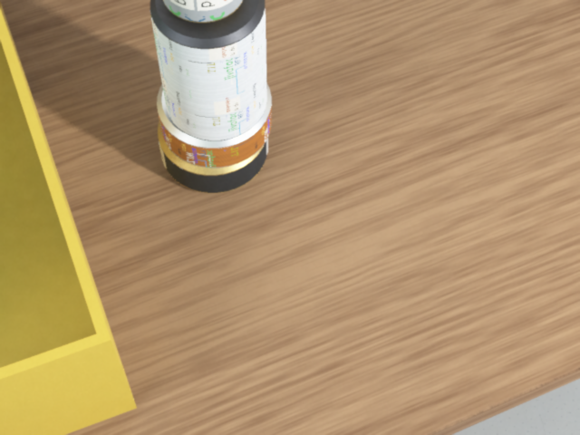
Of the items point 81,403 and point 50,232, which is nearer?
point 81,403

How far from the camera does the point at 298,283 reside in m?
0.724

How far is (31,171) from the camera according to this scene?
2.516 feet

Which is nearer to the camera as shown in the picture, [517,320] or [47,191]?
[517,320]

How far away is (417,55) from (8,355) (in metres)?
0.413

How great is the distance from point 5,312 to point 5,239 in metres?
0.060

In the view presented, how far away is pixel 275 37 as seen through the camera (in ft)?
2.762

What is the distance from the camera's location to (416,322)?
70.9 cm

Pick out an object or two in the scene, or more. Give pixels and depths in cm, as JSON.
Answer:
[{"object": "can", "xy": [213, 70], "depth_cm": 62.8}]

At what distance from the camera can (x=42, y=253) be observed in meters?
0.731

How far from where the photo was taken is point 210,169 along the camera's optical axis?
0.734 metres

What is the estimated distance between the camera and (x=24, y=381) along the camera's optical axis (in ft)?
1.881

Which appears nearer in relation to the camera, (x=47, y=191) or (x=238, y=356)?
(x=238, y=356)

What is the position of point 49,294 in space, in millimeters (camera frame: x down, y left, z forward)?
(57, 176, 714)

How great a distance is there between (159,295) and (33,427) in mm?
135

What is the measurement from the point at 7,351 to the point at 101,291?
0.257ft

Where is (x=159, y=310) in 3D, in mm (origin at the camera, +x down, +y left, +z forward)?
(68, 95, 712)

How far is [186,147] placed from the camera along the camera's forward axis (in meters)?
0.712
